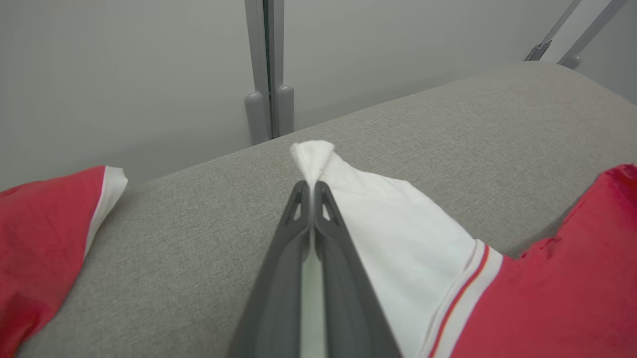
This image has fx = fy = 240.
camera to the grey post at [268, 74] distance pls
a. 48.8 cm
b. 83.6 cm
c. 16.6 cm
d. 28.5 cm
a
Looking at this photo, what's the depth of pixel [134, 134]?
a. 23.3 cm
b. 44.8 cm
b
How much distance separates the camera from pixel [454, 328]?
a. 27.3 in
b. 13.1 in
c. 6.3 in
c
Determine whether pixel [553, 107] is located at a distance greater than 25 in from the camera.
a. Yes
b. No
b
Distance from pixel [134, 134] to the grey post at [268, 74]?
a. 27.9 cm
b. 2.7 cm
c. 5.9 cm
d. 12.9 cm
a
